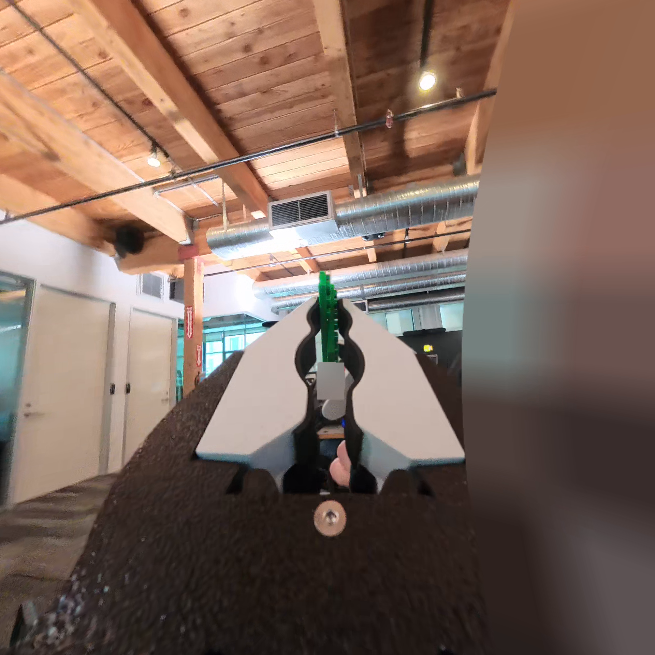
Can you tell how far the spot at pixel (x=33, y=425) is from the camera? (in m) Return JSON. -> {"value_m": 3.06}
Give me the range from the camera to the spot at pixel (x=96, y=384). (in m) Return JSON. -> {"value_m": 3.75}
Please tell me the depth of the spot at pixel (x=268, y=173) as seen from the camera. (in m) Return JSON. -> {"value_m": 3.23}
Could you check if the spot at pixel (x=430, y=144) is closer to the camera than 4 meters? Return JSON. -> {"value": true}
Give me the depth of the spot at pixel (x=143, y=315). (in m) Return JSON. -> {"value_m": 4.57}
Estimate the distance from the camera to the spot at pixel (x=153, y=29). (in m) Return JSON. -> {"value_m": 1.85}
